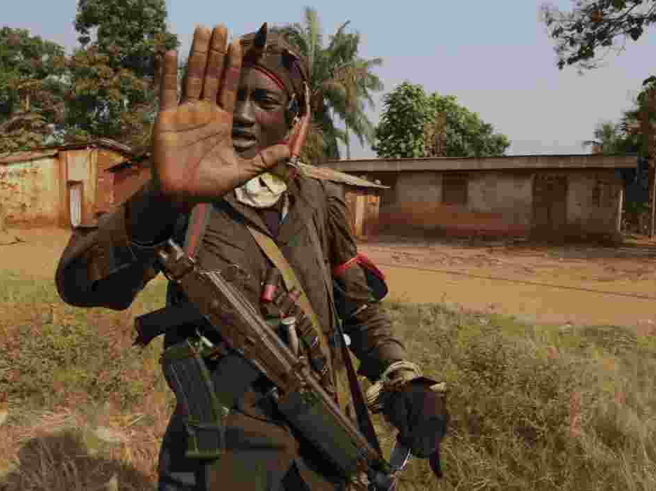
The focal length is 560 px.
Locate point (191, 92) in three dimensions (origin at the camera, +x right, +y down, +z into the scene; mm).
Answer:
(-276, -312, 1132)

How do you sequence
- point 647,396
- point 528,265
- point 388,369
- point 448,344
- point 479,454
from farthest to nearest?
point 528,265, point 448,344, point 647,396, point 479,454, point 388,369

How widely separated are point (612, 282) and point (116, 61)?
19.9 meters

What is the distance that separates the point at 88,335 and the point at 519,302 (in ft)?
19.9

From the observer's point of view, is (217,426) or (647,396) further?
(647,396)

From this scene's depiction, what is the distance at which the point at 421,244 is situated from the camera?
18.0 metres

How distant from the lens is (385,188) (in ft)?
66.9

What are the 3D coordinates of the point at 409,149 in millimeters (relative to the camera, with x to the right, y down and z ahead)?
(4147, -4893, 28222)

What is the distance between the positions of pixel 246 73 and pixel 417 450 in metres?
1.16

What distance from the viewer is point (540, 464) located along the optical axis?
3.02 metres

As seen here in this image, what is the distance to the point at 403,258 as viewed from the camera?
14.3 metres

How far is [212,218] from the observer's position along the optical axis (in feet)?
4.72

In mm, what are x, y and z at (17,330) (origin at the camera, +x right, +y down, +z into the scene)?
(-2601, 716, 4677)

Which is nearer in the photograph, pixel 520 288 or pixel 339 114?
pixel 520 288

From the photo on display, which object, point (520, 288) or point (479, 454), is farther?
point (520, 288)

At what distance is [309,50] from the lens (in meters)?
21.5

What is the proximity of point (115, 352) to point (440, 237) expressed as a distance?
1686cm

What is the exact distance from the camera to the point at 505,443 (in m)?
3.21

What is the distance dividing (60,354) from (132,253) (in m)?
3.58

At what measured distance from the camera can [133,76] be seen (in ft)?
72.5

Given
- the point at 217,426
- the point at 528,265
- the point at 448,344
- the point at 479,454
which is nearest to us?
the point at 217,426

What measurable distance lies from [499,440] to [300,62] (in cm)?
253

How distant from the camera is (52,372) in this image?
4.16 m
